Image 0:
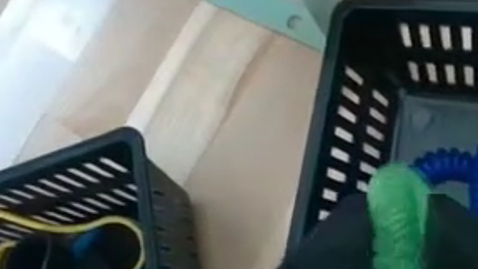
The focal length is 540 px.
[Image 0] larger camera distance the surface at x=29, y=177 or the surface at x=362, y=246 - The surface at x=29, y=177
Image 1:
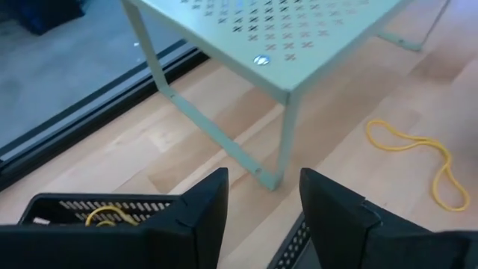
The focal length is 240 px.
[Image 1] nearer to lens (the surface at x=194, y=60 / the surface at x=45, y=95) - The surface at x=194, y=60
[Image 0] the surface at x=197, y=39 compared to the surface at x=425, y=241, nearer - The surface at x=425, y=241
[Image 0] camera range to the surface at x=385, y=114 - 20.0 cm
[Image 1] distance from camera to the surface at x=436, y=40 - 36.6 cm
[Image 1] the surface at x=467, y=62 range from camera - 33.5 cm
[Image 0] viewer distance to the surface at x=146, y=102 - 26.8 cm
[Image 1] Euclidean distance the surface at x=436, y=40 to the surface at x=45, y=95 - 205.3 cm
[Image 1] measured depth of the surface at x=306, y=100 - 32.4 cm
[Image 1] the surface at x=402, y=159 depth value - 26.4 cm
